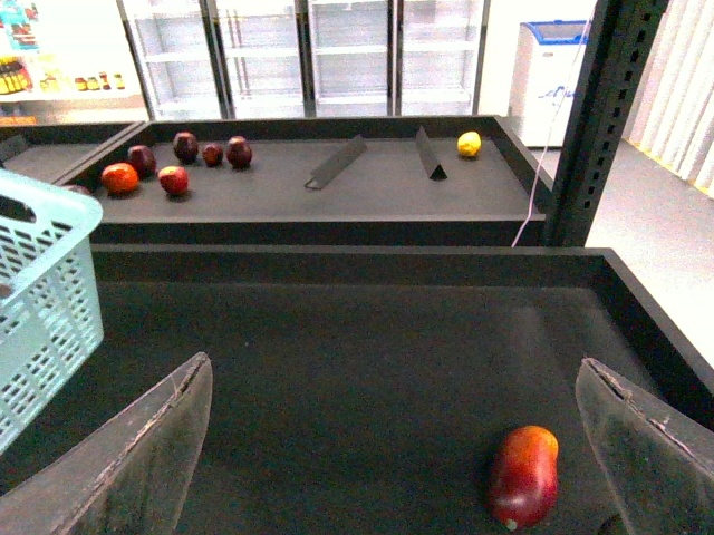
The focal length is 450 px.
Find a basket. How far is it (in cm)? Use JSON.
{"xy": [50, 318], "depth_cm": 45.9}
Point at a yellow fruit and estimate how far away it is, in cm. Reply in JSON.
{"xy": [470, 142], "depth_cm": 131.8}
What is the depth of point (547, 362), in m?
0.658
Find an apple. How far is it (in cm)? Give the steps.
Position in the image: (172, 177)
Endpoints: (173, 166), (173, 194)
Apparent size = 194 - 166 = 28 px
True size ~ 7.1 cm
Depth = focal length * true size / apparent size = 450 * 7.1 / 28 = 114.1 cm
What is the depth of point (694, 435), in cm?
7.2
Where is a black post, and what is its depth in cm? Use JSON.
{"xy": [626, 25], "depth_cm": 60.1}
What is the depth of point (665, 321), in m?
0.630
